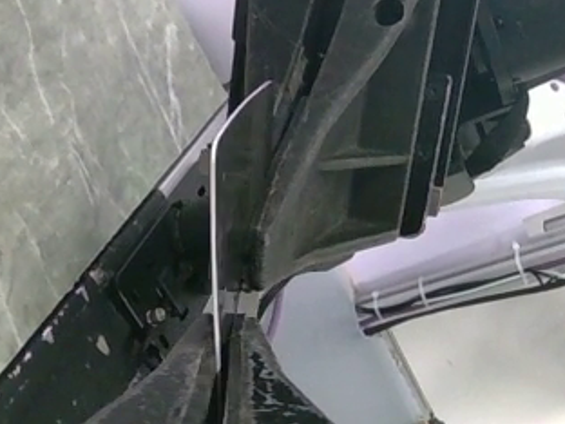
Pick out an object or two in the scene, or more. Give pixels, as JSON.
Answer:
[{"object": "thin card", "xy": [216, 225]}]

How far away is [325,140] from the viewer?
17.3 centimetres

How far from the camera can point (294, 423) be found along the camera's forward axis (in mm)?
89

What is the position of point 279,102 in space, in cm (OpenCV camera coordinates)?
(-0.1, -2.6, 16.8)

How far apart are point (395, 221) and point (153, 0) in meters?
0.479

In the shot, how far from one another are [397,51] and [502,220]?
607mm

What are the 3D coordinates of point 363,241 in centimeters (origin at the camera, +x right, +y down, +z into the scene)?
(2.2, 0.8, 19.6)

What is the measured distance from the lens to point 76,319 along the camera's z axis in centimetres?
38.4

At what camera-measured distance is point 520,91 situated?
29.8cm

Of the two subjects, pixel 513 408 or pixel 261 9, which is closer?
pixel 261 9

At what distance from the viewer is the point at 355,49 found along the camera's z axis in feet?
0.579

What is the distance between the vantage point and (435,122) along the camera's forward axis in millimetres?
208

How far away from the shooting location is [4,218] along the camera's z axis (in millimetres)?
363

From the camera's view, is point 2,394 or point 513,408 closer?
point 2,394

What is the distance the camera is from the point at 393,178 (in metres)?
0.202

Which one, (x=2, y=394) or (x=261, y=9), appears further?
(x=2, y=394)

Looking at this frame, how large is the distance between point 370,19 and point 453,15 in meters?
0.047

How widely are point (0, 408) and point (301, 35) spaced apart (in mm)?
233
